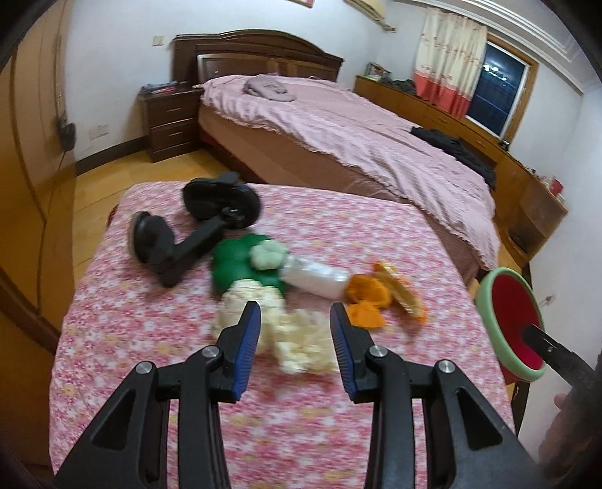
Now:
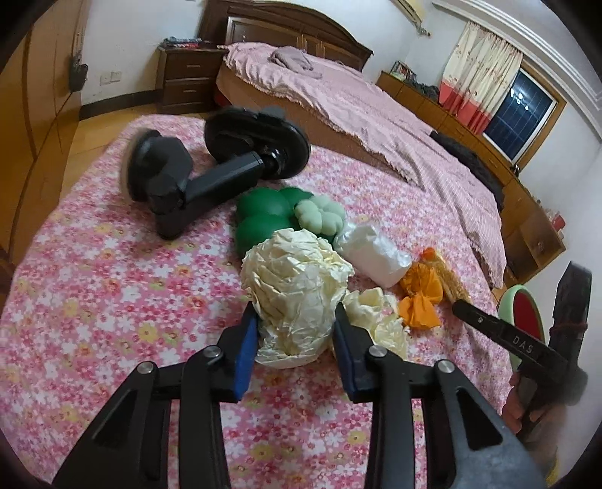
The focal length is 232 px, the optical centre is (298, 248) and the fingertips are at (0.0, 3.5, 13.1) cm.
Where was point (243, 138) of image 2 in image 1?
[210, 203]
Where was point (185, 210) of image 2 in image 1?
[175, 268]
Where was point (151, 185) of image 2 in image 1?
[150, 257]
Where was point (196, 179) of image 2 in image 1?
[180, 244]
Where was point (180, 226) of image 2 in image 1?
[175, 278]
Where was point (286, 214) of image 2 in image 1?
[245, 257]
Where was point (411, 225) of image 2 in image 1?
[367, 239]
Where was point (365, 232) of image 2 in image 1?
[298, 263]
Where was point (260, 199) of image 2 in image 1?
[227, 249]
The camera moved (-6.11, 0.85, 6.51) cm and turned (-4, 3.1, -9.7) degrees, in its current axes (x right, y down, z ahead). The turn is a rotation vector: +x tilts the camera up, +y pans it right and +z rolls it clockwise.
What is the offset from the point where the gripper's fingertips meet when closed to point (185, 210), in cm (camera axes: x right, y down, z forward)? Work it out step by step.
Same point in image 1: (175, 268)
Lens distortion: too large to triangulate
Depth by eye ≈ 14.1 cm
Right of the camera ≈ -7.6 cm
Down from the camera ≈ -2.6 cm
From the fingertips = (right, down, depth) − fingertips = (-7.6, -2.6, 14.1) − (0.0, 3.5, 13.1) = (-7.6, -6.1, 1.0) cm
If I closed now, would that point be between the fingertips? no
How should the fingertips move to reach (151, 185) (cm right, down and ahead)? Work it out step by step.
Same point in image 1: (150, 257)
Lens distortion: too large to triangulate
Depth by eye ≈ 11.6 cm
Right of the camera ≈ -8.9 cm
Down from the camera ≈ -3.9 cm
From the fingertips = (right, down, depth) − fingertips = (-8.9, -3.9, 11.6) − (0.0, 3.5, 13.1) = (-8.9, -7.4, -1.5) cm
If I closed now, would that point be between the fingertips? no
